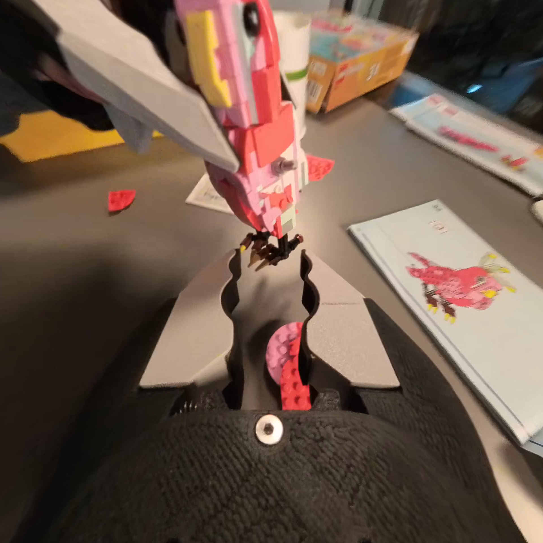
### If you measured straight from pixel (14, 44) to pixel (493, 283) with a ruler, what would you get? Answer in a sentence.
The actual distance between pixel (14, 44) and pixel (493, 283) is close to 33.4 cm.

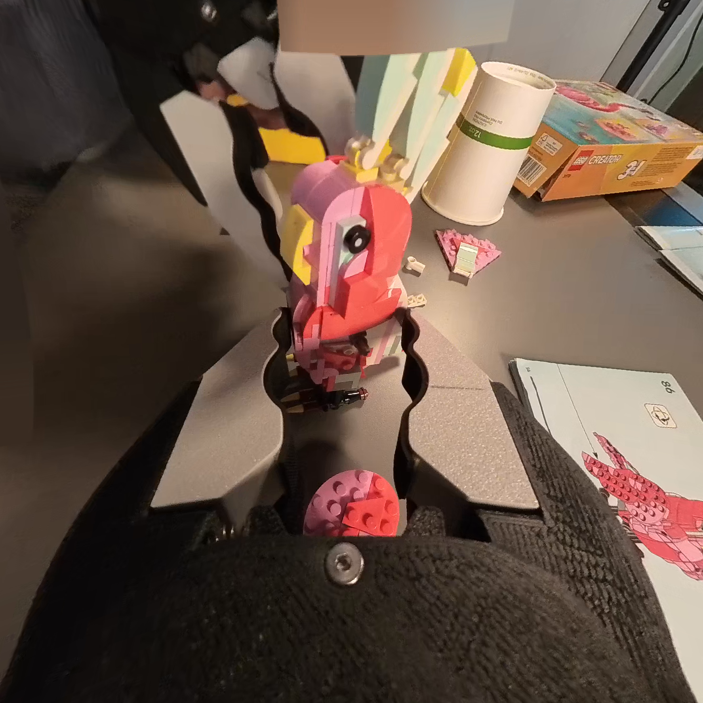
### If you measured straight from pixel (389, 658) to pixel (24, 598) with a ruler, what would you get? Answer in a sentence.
The actual distance between pixel (389, 658) and pixel (24, 598) is close to 16.3 cm.

